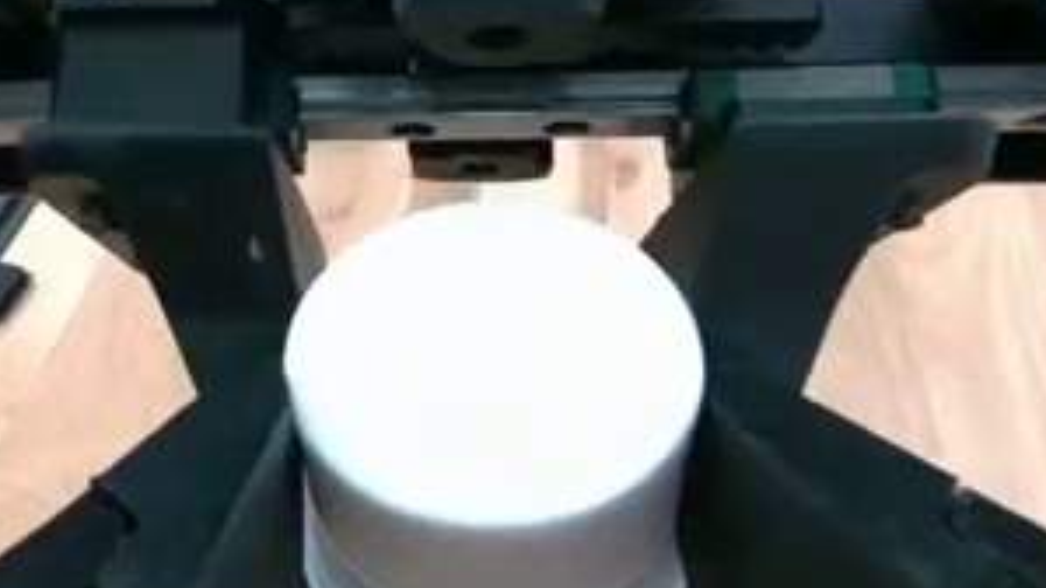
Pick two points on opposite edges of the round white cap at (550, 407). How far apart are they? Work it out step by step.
Real size ≈ 3.3 cm
Endpoints: (309, 456), (700, 378)
Size in pixels = √((700 - 309)² + (456 - 378)²) = 399 px
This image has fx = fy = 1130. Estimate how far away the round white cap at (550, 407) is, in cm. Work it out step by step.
Depth = focal length · real size / size in pixels = 1130 · 3.3 / 399 = 9.3 cm
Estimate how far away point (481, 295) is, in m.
0.10
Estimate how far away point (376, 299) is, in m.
0.10
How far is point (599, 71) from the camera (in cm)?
14.0
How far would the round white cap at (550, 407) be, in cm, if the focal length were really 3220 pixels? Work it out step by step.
Depth = focal length · real size / size in pixels = 3220 · 3.3 / 399 = 26.6 cm
